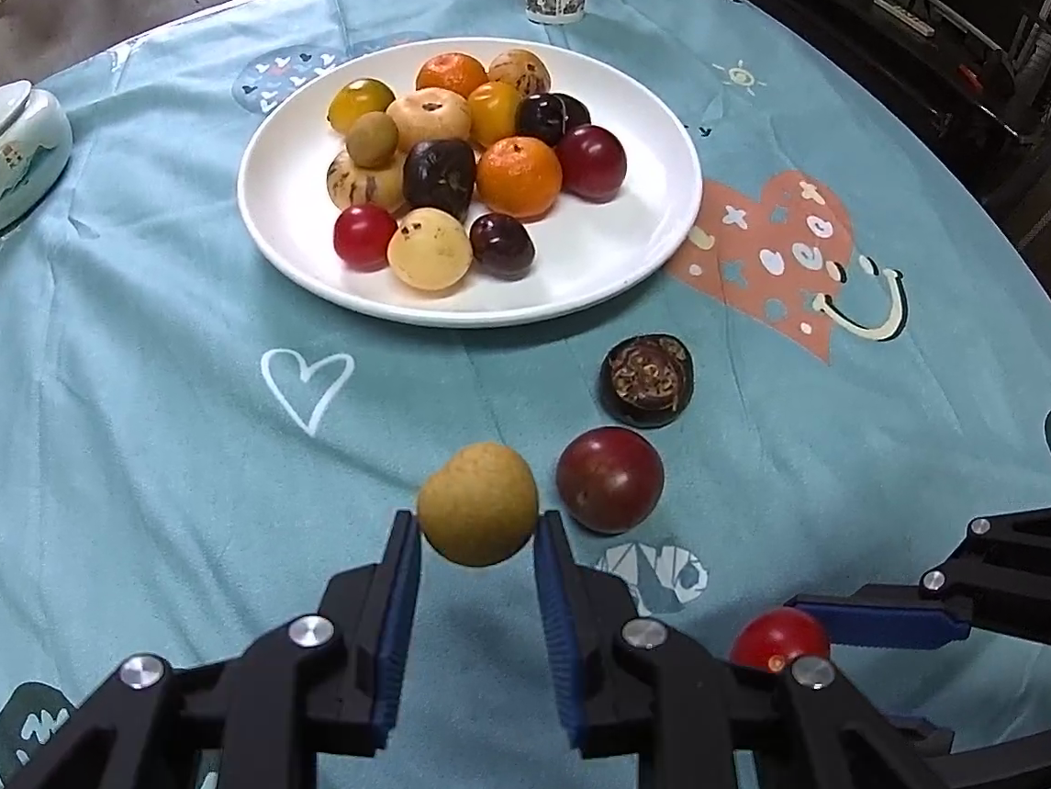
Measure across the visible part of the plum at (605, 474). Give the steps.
Actual size: about 4.0 cm
Opposite edges: (573, 440), (646, 518)
Size in pixels = sqrt((646 - 573)^2 + (518 - 440)^2) = 107 px
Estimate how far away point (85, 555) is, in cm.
20.2
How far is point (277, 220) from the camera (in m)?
0.274
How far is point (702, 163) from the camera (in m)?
0.317
